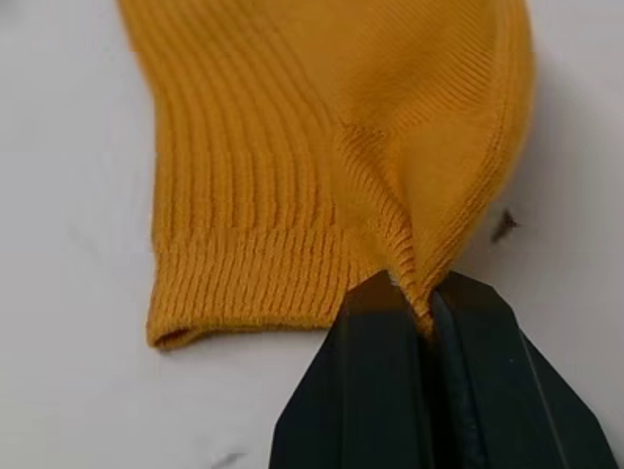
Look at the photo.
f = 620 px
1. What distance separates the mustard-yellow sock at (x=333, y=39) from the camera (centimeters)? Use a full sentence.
From the viewpoint of this photo, the mustard-yellow sock at (x=333, y=39) is 13.5 centimeters away.
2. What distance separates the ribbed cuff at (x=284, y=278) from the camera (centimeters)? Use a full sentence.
From the viewpoint of this photo, the ribbed cuff at (x=284, y=278) is 10.6 centimeters away.
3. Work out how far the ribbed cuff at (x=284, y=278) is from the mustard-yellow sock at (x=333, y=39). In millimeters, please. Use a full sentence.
The estimated distance from the mustard-yellow sock at (x=333, y=39) to the ribbed cuff at (x=284, y=278) is 58 millimeters.
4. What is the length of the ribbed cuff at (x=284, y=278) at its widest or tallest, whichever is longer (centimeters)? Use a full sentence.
The longest side of the ribbed cuff at (x=284, y=278) is approximately 4.0 centimeters.
